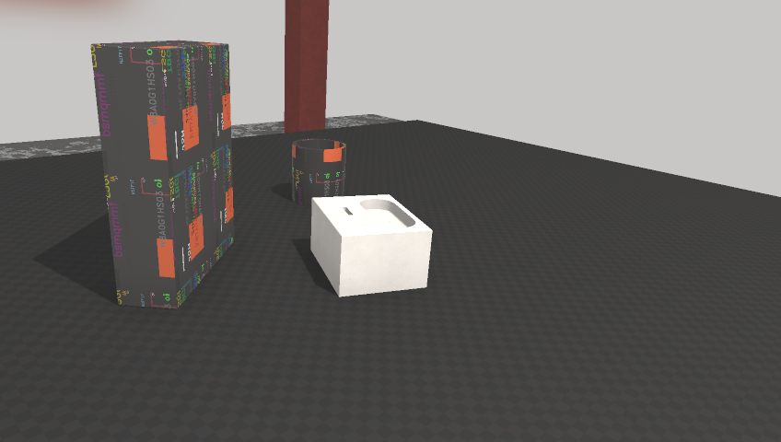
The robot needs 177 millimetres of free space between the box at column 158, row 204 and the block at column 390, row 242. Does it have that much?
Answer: nope
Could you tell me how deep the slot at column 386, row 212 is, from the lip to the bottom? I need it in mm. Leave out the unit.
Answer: 11
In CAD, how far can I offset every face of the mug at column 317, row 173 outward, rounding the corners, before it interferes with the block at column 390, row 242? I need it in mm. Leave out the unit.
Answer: 133
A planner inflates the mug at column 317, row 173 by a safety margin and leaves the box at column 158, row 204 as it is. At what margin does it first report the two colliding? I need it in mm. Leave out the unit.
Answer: 145
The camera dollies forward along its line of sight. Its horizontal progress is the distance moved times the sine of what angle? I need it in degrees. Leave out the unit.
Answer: 71
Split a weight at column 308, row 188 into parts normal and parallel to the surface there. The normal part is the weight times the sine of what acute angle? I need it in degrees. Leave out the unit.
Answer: 2
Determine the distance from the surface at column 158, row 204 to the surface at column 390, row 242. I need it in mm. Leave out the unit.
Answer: 191
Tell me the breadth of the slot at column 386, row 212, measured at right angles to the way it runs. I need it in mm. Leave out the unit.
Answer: 37
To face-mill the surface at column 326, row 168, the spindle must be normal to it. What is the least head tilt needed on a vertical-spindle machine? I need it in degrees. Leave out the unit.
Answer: 89
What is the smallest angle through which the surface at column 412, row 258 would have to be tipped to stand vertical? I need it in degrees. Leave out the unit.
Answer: 0
